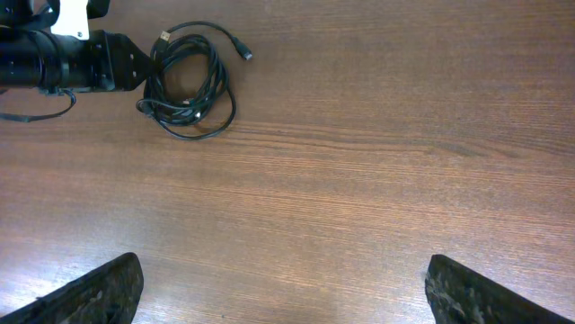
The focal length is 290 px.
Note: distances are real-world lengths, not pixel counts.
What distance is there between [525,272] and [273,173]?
31.3 cm

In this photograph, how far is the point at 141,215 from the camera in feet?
1.43

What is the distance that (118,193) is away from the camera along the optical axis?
0.45 metres

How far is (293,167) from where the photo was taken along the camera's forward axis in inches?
15.73

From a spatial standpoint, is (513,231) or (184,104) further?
(184,104)

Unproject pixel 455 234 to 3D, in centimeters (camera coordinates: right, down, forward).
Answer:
(20.1, 8.6, 34.2)

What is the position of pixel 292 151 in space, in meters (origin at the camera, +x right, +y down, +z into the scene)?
(0.010, -0.013, 0.405)

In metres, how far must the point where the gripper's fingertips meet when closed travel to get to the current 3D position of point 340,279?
0.29

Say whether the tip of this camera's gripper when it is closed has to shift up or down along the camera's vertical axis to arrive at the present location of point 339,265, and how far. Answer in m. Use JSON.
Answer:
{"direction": "down", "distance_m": 0.094}

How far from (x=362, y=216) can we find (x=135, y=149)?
14.11 inches

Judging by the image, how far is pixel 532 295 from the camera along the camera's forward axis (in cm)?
31.5

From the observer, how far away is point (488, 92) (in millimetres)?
365

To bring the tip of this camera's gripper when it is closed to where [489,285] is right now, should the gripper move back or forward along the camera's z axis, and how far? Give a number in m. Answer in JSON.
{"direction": "back", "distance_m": 0.025}

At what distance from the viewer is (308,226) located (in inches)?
14.96

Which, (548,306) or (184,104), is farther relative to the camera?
(184,104)

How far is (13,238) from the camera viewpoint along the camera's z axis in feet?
1.57

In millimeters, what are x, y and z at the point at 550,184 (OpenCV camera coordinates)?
(304, 26, 331)

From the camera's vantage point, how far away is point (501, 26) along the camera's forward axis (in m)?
0.38

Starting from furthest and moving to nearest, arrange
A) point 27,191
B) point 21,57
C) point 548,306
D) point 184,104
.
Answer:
point 27,191 → point 184,104 → point 548,306 → point 21,57

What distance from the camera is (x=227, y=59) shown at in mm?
457

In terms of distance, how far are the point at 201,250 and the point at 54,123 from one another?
1.182 ft

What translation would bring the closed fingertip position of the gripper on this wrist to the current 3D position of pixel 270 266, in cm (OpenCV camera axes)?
(-1.8, 10.3, 28.5)

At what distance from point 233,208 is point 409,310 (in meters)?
0.25

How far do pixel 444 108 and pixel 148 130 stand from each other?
431 millimetres

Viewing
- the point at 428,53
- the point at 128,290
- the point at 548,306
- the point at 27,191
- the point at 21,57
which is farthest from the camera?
the point at 27,191

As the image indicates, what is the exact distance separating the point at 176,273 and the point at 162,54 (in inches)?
13.06

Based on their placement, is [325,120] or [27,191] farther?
[27,191]
